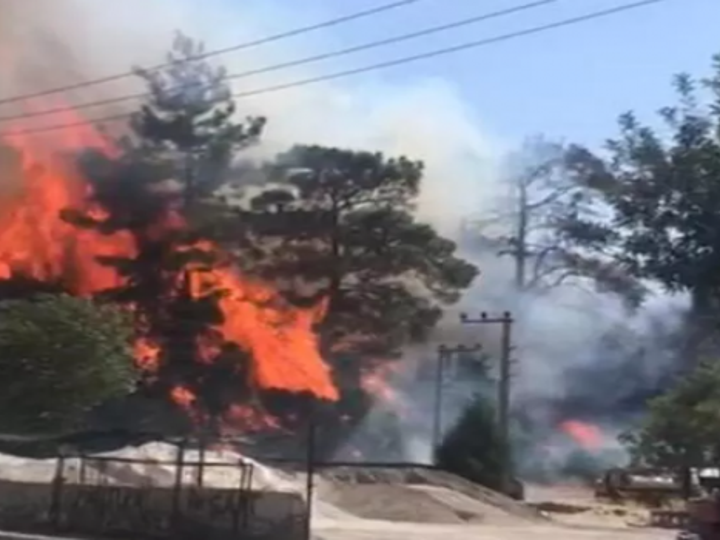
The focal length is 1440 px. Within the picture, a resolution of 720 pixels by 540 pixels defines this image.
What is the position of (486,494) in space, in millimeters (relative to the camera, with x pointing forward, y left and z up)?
(40145, -3526, -6257)

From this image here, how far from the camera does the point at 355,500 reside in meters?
38.1

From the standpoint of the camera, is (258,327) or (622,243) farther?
(258,327)

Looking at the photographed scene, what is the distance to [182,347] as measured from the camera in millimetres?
46708

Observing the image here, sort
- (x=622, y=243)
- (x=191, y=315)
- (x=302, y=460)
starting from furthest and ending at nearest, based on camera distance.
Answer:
(x=191, y=315), (x=302, y=460), (x=622, y=243)

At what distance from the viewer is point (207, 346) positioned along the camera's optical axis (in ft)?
154

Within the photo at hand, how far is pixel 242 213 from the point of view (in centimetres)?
4730

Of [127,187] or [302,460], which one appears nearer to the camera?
[302,460]

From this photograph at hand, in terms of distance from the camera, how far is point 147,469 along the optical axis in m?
28.1

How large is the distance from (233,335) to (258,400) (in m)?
2.26

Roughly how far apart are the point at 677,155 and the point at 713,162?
2125 millimetres

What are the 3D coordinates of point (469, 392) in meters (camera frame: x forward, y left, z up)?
(49.59, -3.77, -4.22)

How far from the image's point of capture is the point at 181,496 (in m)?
24.5

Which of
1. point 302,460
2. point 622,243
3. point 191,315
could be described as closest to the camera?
point 622,243

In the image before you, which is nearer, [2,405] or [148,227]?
[2,405]

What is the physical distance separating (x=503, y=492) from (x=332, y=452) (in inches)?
287

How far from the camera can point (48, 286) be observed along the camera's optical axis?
4497 centimetres

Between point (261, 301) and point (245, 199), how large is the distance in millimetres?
3403

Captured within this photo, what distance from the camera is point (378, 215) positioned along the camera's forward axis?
48.2 m

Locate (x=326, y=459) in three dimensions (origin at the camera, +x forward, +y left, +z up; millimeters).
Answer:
(47364, 1118, -6225)

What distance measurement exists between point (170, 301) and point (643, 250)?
21.1m

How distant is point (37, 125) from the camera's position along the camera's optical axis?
45.9 metres

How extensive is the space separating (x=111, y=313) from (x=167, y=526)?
1585 centimetres
